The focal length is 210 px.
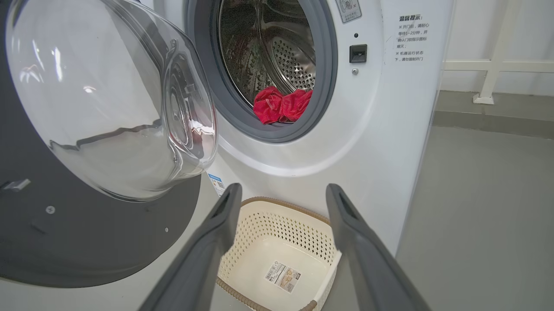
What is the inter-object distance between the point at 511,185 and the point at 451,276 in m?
0.43

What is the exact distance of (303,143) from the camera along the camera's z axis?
43.9cm

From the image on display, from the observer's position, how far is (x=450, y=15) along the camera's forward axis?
0.659 ft

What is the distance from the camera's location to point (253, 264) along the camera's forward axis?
59.2 cm

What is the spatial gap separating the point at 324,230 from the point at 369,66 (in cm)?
35.3

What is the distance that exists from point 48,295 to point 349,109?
101.7 cm

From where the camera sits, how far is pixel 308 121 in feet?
1.29

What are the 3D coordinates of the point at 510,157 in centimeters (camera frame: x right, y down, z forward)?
(85.1, -6.4, 73.7)

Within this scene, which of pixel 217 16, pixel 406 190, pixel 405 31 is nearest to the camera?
pixel 405 31

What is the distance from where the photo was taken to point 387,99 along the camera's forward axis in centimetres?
28.1

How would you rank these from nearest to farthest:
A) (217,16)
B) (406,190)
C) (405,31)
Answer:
(405,31) < (406,190) < (217,16)

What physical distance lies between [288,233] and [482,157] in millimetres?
779

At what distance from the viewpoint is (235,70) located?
1.828ft

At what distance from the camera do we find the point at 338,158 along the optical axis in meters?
0.39

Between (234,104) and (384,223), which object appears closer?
(384,223)

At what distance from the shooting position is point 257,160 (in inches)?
21.96

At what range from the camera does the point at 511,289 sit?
423 mm

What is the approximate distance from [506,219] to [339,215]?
76.8 centimetres

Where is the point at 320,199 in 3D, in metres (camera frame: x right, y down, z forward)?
(0.098, 0.059, 0.482)

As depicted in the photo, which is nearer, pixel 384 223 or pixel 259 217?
pixel 384 223

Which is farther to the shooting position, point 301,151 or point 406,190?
point 301,151

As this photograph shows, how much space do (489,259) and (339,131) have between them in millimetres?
496

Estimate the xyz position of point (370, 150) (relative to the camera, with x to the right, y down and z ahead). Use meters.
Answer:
(0.149, -0.038, 0.338)
